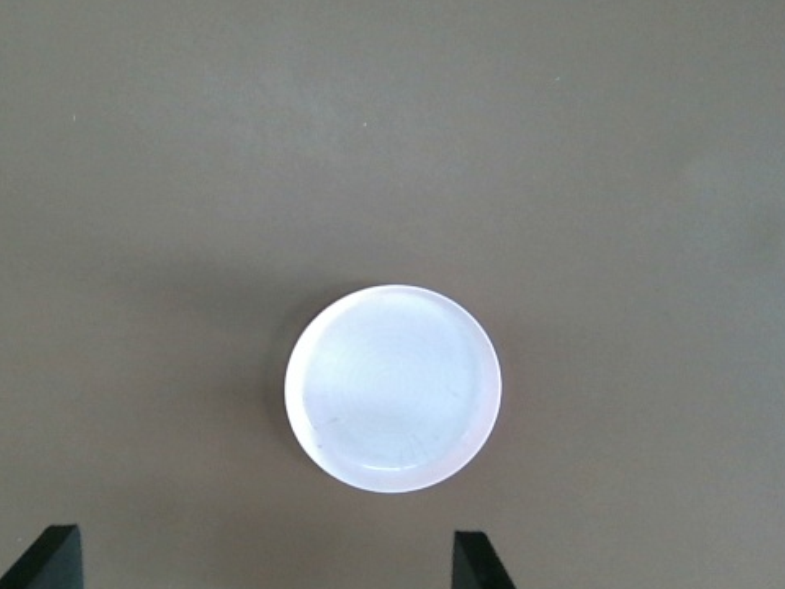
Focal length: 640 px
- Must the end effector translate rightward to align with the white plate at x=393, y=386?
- yes
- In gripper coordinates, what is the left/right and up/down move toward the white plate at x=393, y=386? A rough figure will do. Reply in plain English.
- In the gripper's frame, pointing the fingers straight at the white plate at x=393, y=386 calls for a shift of 3 in right and 2 in down.
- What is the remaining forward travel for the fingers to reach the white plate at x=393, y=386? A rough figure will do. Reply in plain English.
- The along-axis distance from the fingertips to the white plate at x=393, y=386 works out to 15 in.
